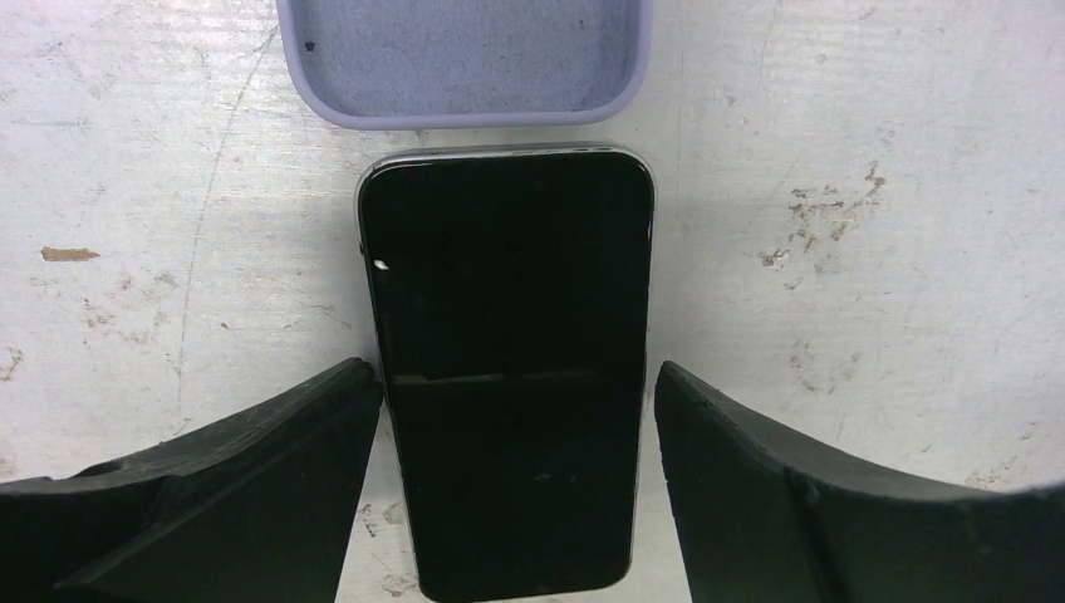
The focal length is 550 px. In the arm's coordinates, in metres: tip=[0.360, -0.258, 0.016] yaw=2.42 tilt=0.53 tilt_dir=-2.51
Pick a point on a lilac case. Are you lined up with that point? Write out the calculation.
Lilac case: at (401, 63)
Going straight down, the gripper lands at: (511, 369)
Offset right in the picture ≈ -0.024 m
Offset up in the picture ≈ 0.077 m
Picture right, in the arm's axes = (cos(yaw), sin(yaw)) = (cos(2.42), sin(2.42)) = (-0.751, 0.661)
Picture up, in the arm's axes = (-sin(yaw), cos(yaw)) = (-0.661, -0.751)
Move = offset right × picture right + offset up × picture up = -0.024 × (-0.751, 0.661) + 0.077 × (-0.661, -0.751) = (-0.033, -0.074) m
Goal = tip + move = (0.360, -0.258) + (-0.033, -0.074) = (0.327, -0.332) m
Length of the move = √((-0.033)² + (-0.074)²) = 0.081 m
Lined up (within 0.02 m)? 0.081 ≥ 0.02, so no
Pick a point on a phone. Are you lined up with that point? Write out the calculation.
Phone: at (508, 229)
Going straight down, the gripper lands at: (511, 369)
Offset right in the picture ≈ -0.001 m
Offset up in the picture ≈ 0.040 m
Picture right, in the arm's axes = (cos(yaw), sin(yaw)) = (cos(2.42), sin(2.42)) = (-0.751, 0.661)
Picture up, in the arm's axes = (-sin(yaw), cos(yaw)) = (-0.661, -0.751)
Move = offset right × picture right + offset up × picture up = -0.001 × (-0.751, 0.661) + 0.040 × (-0.661, -0.751) = (-0.026, -0.031) m
Goal = tip + move = (0.360, -0.258) + (-0.026, -0.031) = (0.334, -0.289) m
Length of the move = √((-0.026)² + (-0.031)²) = 0.040 m
Lined up (within 0.02 m)? 0.040 ≥ 0.02, so no
